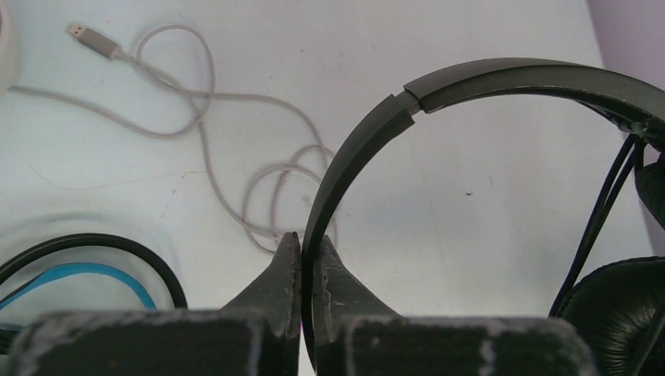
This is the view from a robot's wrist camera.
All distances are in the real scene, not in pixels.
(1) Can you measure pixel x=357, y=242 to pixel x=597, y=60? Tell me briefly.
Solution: ~59.0 centimeters
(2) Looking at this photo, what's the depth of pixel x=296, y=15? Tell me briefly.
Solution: Its depth is about 50.4 centimeters.
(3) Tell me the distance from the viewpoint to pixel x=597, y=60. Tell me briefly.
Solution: About 72.9 centimeters from the camera.
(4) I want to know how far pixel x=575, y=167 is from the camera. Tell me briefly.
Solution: The depth is 65.3 centimeters.
